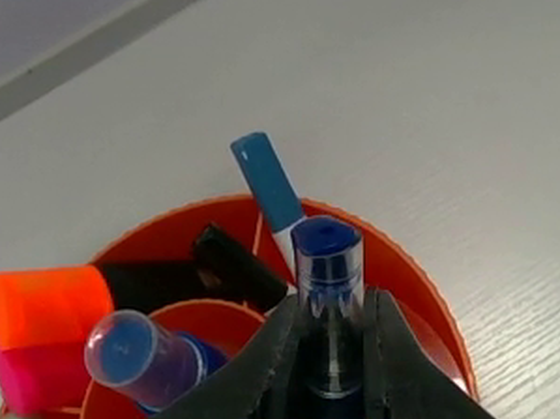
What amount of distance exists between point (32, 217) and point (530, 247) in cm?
24.6

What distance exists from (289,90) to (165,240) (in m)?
0.156

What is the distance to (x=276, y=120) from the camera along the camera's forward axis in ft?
1.222

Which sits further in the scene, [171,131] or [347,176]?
[171,131]

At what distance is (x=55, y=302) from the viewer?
0.226 metres

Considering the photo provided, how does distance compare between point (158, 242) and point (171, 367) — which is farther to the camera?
point (158, 242)

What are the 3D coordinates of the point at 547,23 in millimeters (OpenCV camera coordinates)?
(131, -92, 352)

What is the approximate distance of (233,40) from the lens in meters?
0.403

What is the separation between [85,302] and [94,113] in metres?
0.199

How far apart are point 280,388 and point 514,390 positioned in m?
0.216

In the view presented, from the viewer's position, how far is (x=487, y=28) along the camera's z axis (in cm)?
36.0

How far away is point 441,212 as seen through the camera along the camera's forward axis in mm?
326

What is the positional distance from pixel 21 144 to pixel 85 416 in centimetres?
24.9

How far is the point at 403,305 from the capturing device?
219 millimetres

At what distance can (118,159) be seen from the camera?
1.280 feet

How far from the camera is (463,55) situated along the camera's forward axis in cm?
35.8

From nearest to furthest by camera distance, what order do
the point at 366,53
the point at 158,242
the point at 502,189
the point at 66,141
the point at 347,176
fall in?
the point at 158,242 → the point at 502,189 → the point at 347,176 → the point at 366,53 → the point at 66,141

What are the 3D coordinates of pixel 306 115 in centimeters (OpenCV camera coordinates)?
(1.4, -4.7, 36.9)

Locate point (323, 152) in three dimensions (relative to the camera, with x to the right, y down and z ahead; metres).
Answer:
(0.021, -0.027, 0.357)

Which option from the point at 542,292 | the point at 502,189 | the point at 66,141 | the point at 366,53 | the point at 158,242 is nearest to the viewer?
the point at 158,242

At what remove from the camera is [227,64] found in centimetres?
39.7

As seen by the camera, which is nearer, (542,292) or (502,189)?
(542,292)

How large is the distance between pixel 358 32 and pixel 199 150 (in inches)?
3.99
